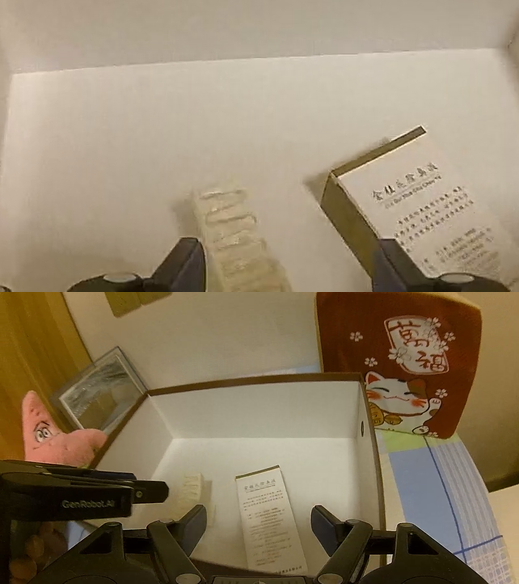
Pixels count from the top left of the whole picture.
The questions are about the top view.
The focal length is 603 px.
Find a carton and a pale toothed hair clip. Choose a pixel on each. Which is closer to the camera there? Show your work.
Carton: at (424, 213), depth ≈ 28.0 cm
Pale toothed hair clip: at (244, 268), depth ≈ 24.6 cm
Compare the depths: 24.6 < 28.0
Answer: pale toothed hair clip
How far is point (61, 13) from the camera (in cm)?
31.6
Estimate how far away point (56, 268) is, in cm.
27.7
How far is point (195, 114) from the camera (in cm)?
34.6
